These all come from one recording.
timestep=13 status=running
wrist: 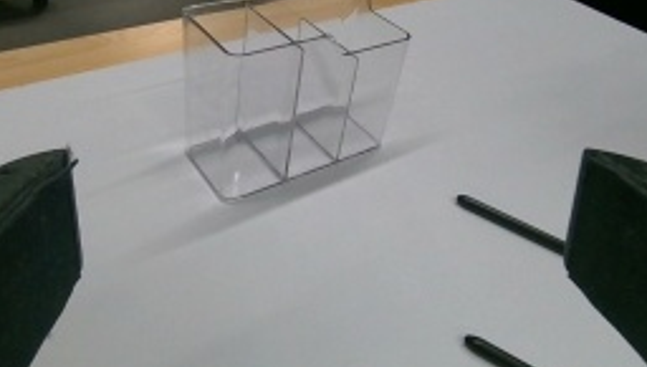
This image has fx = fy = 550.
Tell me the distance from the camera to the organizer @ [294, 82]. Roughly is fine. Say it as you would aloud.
twenty-nine centimetres
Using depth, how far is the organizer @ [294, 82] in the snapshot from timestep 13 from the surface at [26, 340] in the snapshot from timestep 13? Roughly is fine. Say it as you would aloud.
twenty-four centimetres
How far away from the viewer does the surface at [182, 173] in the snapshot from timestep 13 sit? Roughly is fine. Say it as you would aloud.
thirty-four centimetres
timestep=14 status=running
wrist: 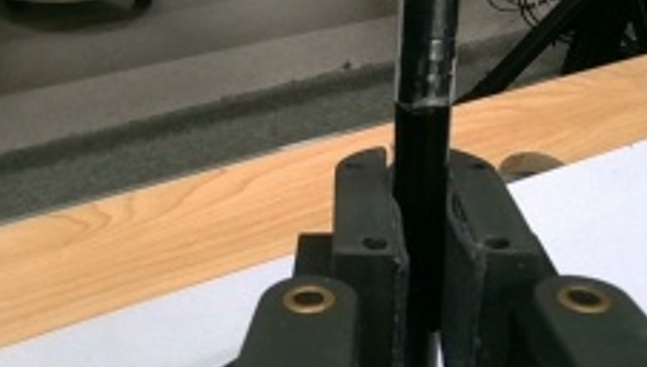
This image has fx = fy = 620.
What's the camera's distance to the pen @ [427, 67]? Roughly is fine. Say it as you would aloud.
eight centimetres
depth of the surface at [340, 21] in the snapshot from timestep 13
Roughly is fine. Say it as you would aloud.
thirty-five centimetres
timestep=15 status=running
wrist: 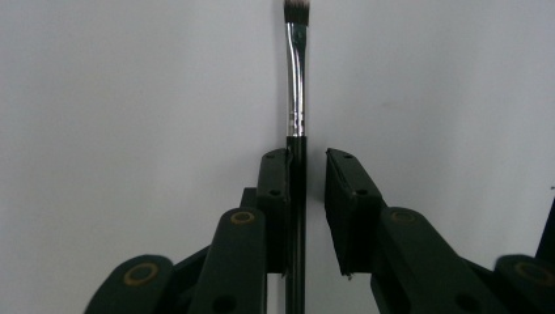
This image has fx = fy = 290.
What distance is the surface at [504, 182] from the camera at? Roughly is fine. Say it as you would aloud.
eleven centimetres
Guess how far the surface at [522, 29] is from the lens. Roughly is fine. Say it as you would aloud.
ten centimetres
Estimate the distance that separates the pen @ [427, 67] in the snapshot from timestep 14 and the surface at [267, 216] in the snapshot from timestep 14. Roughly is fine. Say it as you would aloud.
twenty-eight centimetres
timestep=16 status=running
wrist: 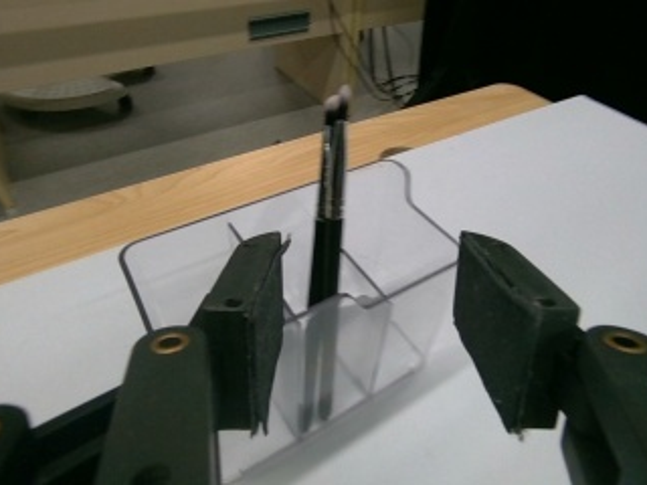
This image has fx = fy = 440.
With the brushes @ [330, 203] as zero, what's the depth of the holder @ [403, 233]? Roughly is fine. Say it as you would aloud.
three centimetres
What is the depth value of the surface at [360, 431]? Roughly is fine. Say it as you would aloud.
twenty-two centimetres
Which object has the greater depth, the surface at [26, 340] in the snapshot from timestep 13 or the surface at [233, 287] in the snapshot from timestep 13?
the surface at [233, 287] in the snapshot from timestep 13
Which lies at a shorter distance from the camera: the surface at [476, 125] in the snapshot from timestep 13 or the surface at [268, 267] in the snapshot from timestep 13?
the surface at [268, 267] in the snapshot from timestep 13
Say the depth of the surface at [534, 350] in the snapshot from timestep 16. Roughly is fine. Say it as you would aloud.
seven centimetres
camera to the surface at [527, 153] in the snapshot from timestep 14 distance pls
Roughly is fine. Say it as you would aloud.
forty centimetres
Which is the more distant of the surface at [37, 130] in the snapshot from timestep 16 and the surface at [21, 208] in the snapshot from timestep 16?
the surface at [37, 130] in the snapshot from timestep 16
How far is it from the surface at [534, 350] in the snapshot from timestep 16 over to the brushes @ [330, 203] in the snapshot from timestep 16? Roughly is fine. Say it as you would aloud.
twelve centimetres
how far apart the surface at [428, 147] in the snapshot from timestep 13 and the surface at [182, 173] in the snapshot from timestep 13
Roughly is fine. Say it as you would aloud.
seventeen centimetres
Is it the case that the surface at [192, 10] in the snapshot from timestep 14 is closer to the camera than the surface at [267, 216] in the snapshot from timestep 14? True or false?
false
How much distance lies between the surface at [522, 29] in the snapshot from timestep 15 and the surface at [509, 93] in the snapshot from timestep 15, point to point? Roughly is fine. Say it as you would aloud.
two centimetres
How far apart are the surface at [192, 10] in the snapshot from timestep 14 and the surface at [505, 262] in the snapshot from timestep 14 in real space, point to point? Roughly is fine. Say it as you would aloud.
one hundred eighty centimetres
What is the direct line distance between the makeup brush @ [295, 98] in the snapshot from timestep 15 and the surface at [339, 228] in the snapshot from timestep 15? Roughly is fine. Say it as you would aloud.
five centimetres
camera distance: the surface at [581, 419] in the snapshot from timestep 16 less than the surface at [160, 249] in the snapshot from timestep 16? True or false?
true
